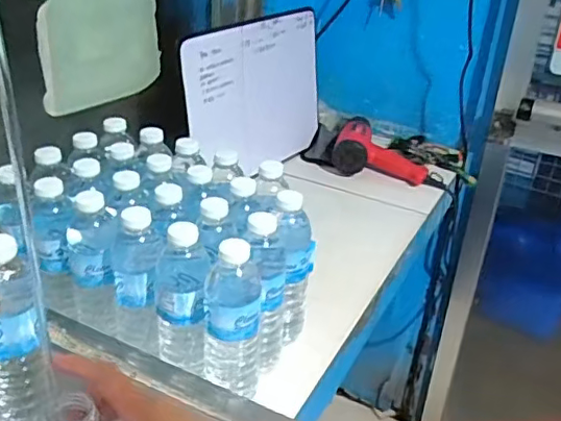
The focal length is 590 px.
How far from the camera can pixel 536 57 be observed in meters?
1.916

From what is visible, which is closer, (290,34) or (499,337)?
(290,34)

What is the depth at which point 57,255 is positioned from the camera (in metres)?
0.693

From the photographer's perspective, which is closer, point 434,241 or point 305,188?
point 305,188

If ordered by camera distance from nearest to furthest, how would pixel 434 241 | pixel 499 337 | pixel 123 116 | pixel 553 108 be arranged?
pixel 123 116
pixel 553 108
pixel 434 241
pixel 499 337

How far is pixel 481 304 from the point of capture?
2.066m

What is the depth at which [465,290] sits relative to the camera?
5.366ft

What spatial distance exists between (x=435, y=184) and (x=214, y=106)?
1.522 feet

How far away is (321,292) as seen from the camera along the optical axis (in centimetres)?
114.1

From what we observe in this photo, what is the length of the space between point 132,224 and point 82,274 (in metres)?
0.100

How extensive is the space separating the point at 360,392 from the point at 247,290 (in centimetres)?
119.5

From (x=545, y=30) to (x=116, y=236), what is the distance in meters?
1.639

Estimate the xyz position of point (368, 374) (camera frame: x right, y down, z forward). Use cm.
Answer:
(24.4, 45.4, 164.1)

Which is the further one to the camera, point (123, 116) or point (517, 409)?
point (517, 409)

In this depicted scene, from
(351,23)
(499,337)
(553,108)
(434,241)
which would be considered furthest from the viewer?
(499,337)

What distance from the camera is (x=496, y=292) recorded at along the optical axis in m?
2.049

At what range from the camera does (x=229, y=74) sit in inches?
40.80

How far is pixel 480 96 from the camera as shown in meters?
1.203

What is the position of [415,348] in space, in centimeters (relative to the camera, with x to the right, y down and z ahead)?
(35.6, 36.4, 156.2)

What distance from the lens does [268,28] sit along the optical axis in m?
1.090

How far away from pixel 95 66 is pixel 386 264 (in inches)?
24.54

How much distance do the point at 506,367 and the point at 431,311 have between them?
2.580 ft

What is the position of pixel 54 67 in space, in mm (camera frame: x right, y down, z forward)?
(-299, -190, 785)
